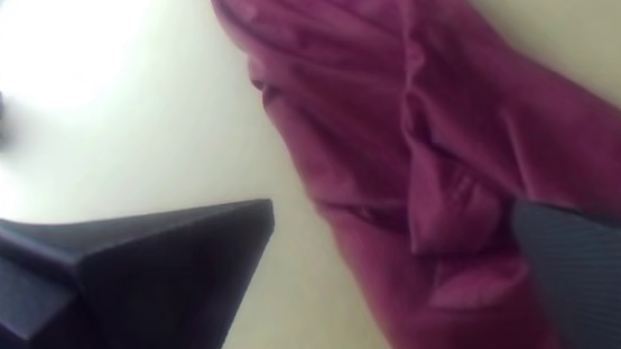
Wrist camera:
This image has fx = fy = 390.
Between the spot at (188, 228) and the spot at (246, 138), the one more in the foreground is the spot at (188, 228).
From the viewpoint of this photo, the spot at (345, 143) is 20.3 cm away.
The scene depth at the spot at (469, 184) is 15.4 cm.
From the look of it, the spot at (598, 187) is 14.3 cm from the camera.
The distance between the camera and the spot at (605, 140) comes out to 14.5 cm.
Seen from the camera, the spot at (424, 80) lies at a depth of 17.4 cm.
